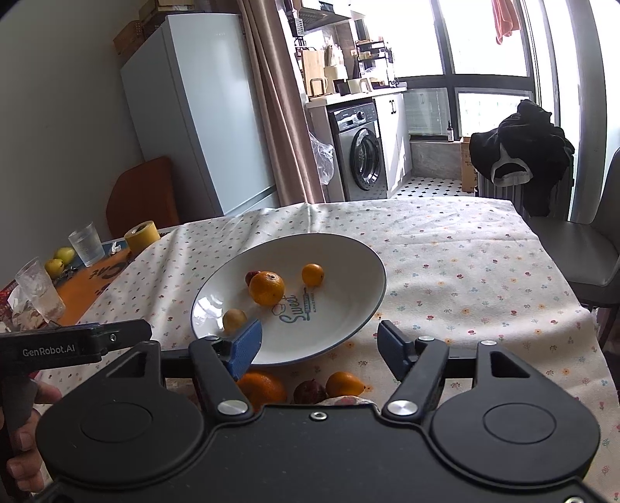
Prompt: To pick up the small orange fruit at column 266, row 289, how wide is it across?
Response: About 3.9 cm

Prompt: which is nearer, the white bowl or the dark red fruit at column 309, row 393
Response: The dark red fruit

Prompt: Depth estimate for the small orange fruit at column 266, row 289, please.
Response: About 30.6 cm

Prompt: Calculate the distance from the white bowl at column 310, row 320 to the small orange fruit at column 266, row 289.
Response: About 6.0 cm

